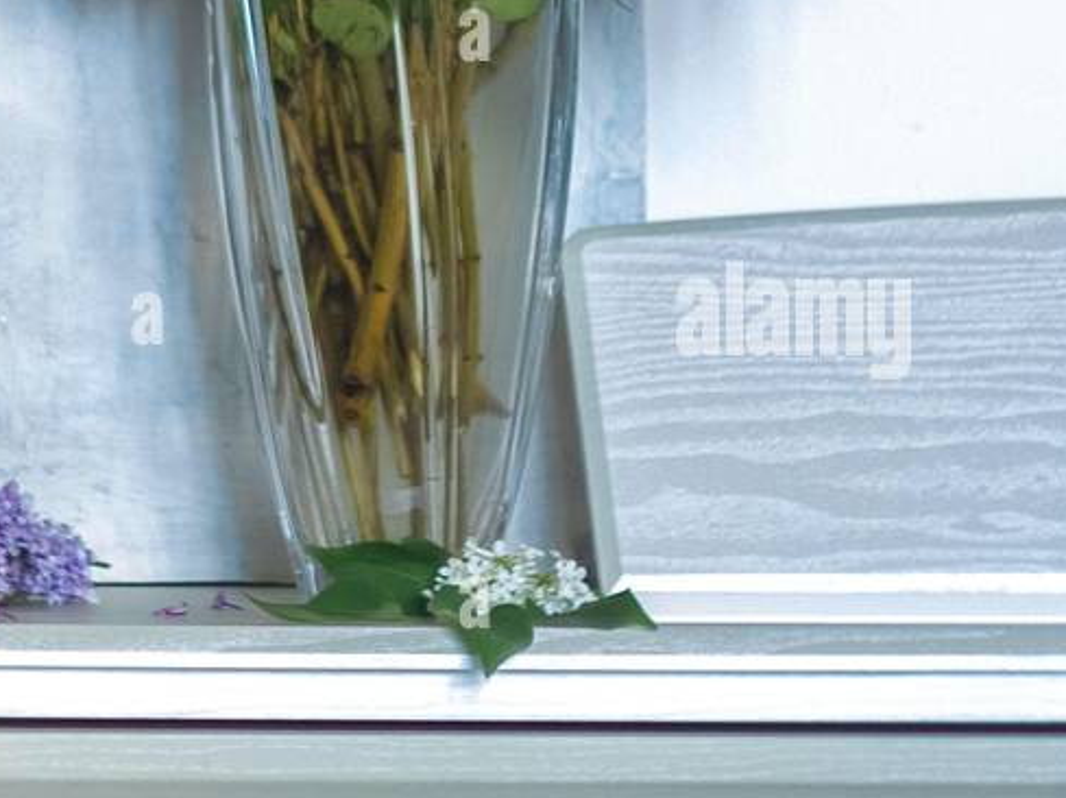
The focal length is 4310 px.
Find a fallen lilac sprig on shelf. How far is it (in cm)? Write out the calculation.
Position in the image: (463, 594)
Edge pixels: (253, 596), (652, 618)
Size in the image = √((652 - 253)² + (618 - 596)²) = 400 px
Physical size ≈ 15.3 cm
Distance from the camera = focal length · physical size / size in the image = 4310 · 15.3 / 400 = 164.9 cm
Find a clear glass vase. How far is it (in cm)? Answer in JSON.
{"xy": [384, 197], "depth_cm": 166.1}
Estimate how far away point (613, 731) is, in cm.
161.9
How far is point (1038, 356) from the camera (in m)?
1.752
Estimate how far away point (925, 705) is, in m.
1.624
